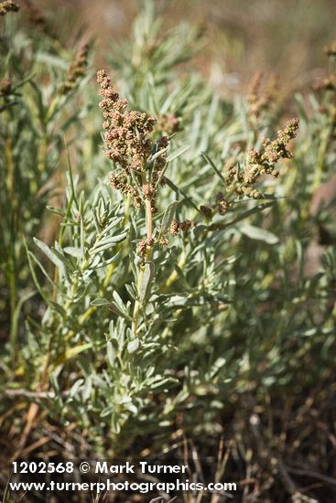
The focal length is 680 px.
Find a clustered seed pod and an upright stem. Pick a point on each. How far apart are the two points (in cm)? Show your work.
Clustered seed pod: at (130, 144), depth ≈ 39.6 cm
Upright stem: at (141, 267), depth ≈ 42.2 cm
Difference in the image plane ≈ 7.2 cm
Depth difference = 42.2 - 39.6 = 2.6 cm
Distance = √(difference in the image plane² + depth difference²) = √(7.2² + 2.6²) = 7.7 cm
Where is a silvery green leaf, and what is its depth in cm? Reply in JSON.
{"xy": [146, 282], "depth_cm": 41.5}
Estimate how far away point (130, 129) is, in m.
0.400
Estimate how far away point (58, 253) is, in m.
0.431
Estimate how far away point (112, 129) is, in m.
0.405
